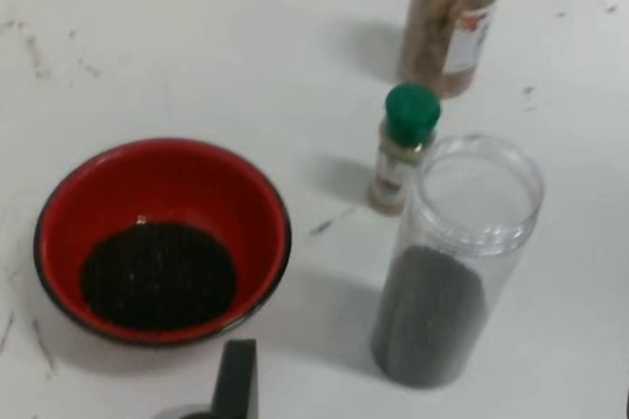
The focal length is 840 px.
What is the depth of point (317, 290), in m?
0.58
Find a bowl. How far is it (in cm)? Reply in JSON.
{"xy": [161, 240], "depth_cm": 57.4}
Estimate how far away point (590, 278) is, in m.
0.59
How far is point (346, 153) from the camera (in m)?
0.64
